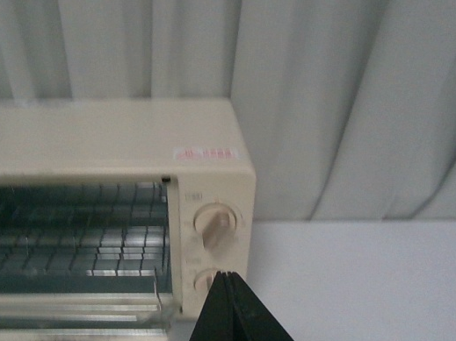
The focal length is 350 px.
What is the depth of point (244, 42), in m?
0.396
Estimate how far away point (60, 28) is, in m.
0.404
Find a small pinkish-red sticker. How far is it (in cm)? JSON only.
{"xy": [183, 152], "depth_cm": 29.8}
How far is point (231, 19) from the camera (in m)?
0.396
